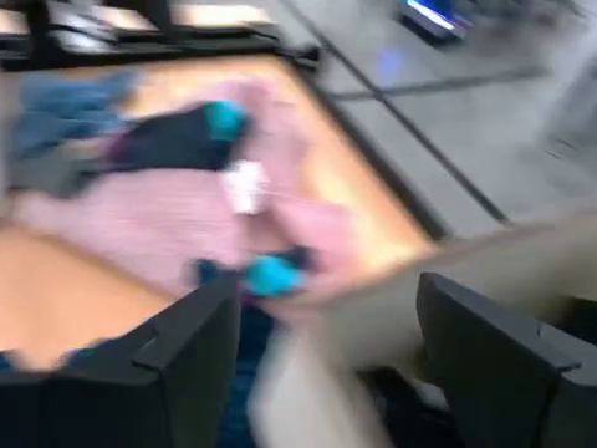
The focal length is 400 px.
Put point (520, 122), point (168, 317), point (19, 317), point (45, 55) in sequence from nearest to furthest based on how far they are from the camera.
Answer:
1. point (168, 317)
2. point (19, 317)
3. point (45, 55)
4. point (520, 122)

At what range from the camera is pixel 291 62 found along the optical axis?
0.701 m

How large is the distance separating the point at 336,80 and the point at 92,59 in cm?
211.2

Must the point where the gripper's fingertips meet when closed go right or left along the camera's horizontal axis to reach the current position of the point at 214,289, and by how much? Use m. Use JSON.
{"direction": "left", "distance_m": 0.027}

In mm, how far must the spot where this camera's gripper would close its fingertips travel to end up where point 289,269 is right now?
244

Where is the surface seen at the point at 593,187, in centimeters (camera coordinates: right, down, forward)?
(168.9, -21.0, 233.1)

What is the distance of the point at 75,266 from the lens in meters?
0.380

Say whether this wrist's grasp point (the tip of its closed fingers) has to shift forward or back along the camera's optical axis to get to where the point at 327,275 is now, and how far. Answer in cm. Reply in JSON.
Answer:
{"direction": "forward", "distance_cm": 29.4}

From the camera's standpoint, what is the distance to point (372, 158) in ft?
1.870

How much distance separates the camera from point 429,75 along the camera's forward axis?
2790 mm

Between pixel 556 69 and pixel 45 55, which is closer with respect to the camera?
pixel 45 55

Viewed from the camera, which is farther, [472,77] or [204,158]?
[472,77]

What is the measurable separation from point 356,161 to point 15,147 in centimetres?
41.5

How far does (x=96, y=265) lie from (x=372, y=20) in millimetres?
3321

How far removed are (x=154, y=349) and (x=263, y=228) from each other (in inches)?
14.49

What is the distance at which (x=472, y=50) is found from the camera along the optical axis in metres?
3.187

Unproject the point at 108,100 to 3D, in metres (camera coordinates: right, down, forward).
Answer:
(-0.243, -0.158, 0.510)

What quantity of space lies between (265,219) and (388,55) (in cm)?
278.2

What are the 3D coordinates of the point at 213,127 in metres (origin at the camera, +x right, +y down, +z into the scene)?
(-0.089, -0.101, 0.422)

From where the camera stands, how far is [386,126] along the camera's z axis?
2.294m

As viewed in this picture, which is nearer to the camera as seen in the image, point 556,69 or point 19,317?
point 19,317

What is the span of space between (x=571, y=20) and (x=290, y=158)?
15.838 feet

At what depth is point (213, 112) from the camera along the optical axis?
0.426m

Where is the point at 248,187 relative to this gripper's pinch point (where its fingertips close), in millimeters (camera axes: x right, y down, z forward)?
(-61, -57, 312)

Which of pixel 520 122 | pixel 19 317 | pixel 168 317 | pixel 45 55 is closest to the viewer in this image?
pixel 168 317

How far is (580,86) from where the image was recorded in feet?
9.499

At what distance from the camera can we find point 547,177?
230.1 cm
